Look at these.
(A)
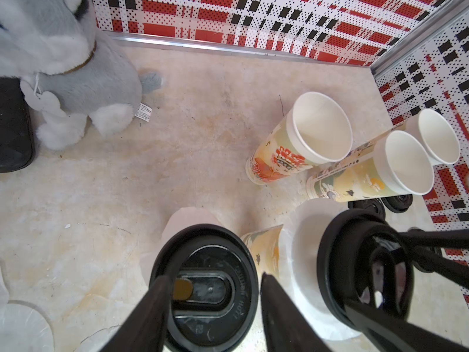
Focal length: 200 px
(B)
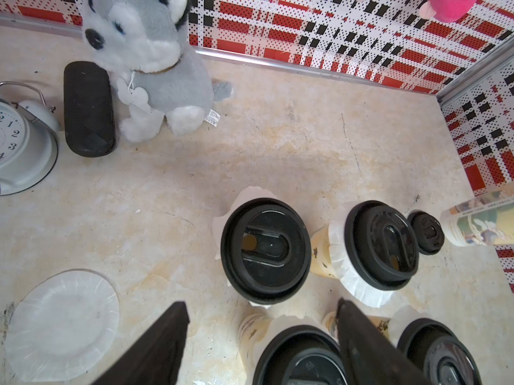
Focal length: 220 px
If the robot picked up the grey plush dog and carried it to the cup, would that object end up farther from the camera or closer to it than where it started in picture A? Farther
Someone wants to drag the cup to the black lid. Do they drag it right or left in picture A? Left
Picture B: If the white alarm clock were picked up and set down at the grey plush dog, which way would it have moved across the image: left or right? Right
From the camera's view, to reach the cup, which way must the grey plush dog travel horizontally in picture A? Right
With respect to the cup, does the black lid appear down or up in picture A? Down
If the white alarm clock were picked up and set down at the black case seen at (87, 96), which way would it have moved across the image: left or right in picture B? Right
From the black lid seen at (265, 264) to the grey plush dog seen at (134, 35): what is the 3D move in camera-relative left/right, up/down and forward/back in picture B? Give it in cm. Left 14.0 centimetres, up 21.6 centimetres, forward 4.9 centimetres
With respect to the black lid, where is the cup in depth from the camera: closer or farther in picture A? Farther
